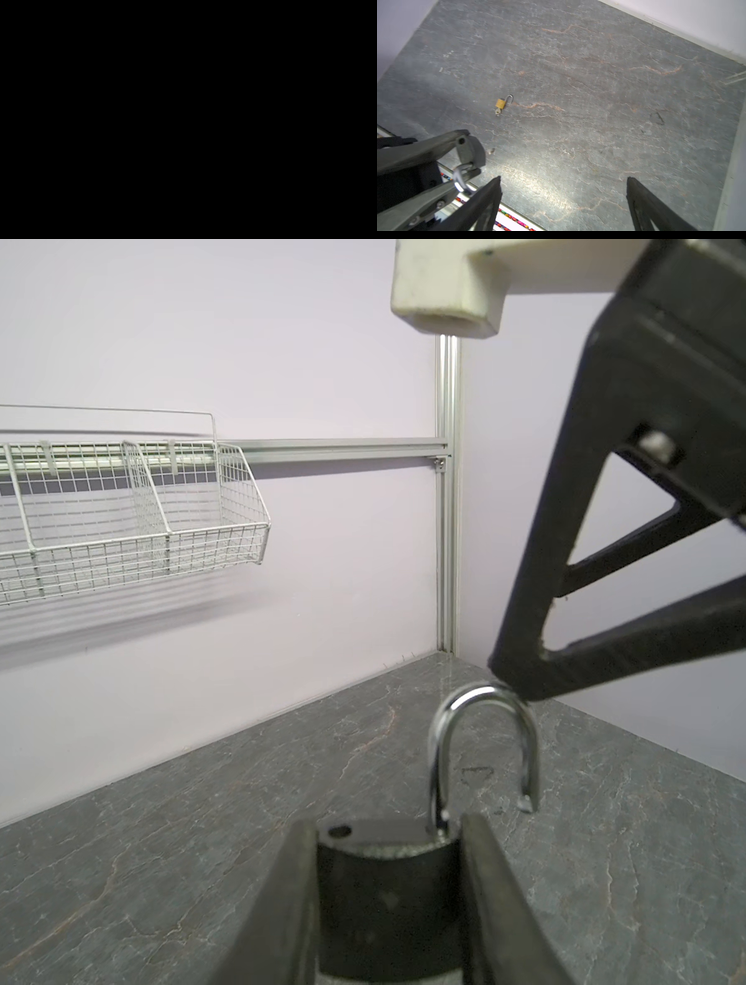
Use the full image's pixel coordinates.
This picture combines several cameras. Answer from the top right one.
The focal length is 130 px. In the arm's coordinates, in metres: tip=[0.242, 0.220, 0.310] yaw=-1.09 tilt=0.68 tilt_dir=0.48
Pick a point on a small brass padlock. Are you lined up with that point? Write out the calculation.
Small brass padlock: pixel (500, 103)
Spot straight below the gripper: (562, 151)
Offset right in the image ~ -0.190 m
Offset up in the image ~ 0.137 m
Image right, in the arm's axes = (cos(yaw), sin(yaw)) = (cos(-1.09), sin(-1.09)) = (0.462, -0.887)
Image up, in the arm's axes = (-sin(yaw), cos(yaw)) = (0.887, 0.462)
Move = offset right * image right + offset up * image up = -0.190 * (0.462, -0.887) + 0.137 * (0.887, 0.462) = (0.034, 0.232) m
Target = tip + move = (0.242, 0.220) + (0.034, 0.232) = (0.276, 0.452) m
Length of the move = sqrt(0.034**2 + 0.232**2) = 0.234 m
Lined up (within 0.02 m)? 0.234 >= 0.02, so no
